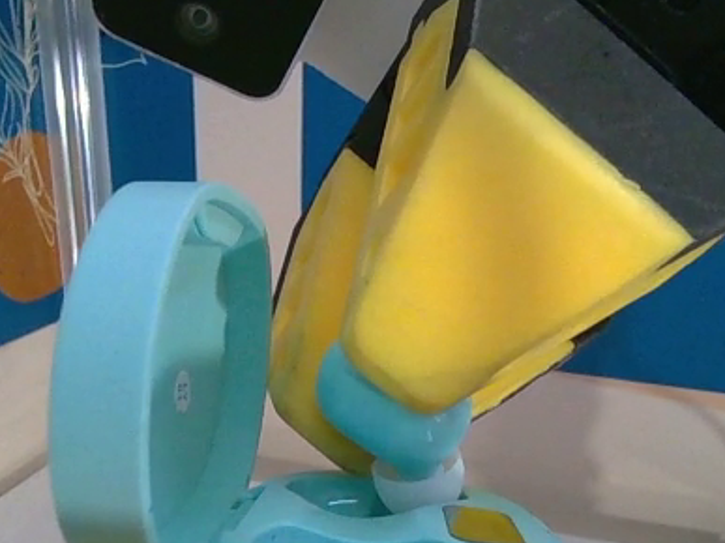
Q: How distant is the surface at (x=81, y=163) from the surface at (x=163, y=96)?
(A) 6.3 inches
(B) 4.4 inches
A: B
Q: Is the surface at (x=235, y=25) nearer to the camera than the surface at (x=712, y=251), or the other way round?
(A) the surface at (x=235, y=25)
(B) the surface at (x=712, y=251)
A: A
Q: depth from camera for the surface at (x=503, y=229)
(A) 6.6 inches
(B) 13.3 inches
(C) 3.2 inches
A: C
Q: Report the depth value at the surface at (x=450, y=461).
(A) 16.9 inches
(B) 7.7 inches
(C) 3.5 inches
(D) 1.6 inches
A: C
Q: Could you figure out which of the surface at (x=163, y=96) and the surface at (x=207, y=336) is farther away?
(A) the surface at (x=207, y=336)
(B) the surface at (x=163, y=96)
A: B
